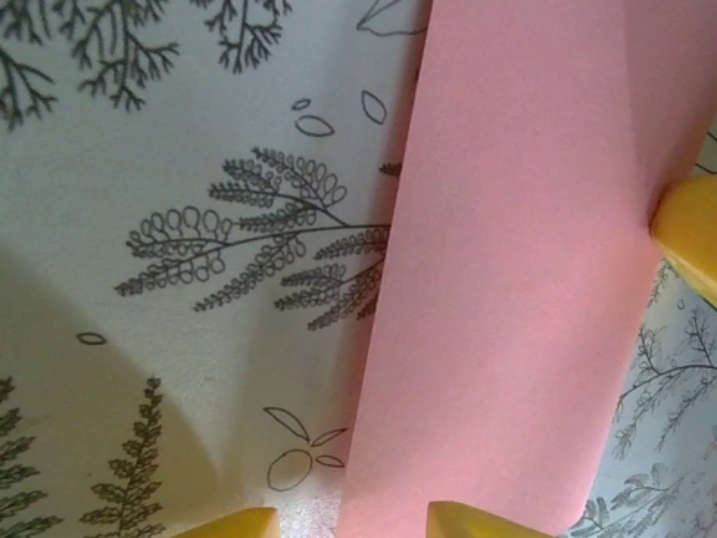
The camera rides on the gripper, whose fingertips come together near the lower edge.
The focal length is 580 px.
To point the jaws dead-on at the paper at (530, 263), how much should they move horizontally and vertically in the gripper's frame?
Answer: Right 3.6 centimeters, then up 3.2 centimeters.
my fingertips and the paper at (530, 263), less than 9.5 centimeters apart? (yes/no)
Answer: Yes.
